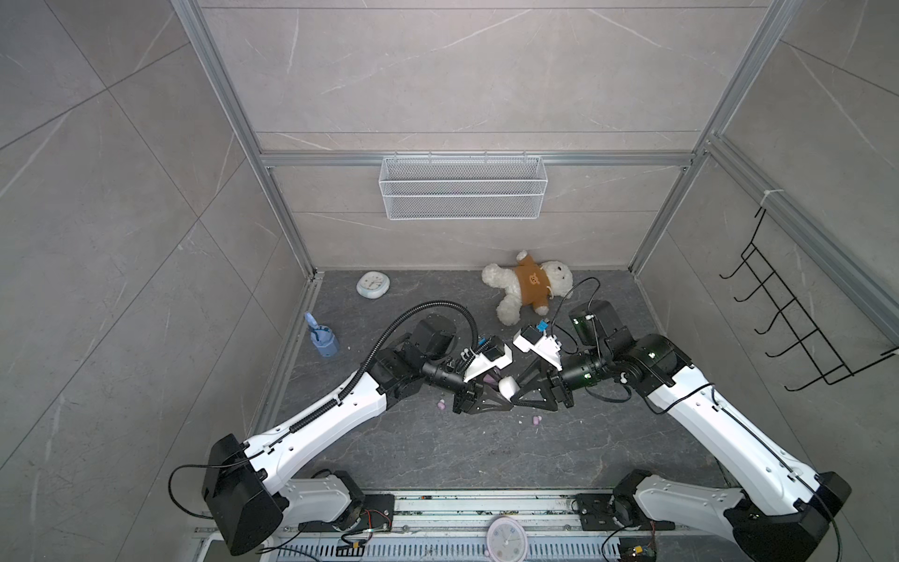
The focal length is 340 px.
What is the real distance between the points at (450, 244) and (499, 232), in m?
0.174
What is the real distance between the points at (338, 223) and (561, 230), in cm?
73.2
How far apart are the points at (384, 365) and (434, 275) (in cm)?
70.8
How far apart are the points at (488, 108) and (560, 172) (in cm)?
28.5
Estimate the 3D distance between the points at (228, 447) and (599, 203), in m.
1.104
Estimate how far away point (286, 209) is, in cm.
105.1
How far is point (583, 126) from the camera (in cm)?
88.7
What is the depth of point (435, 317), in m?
0.578
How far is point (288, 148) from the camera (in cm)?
91.9
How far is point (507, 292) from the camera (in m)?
1.103
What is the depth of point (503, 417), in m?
0.889
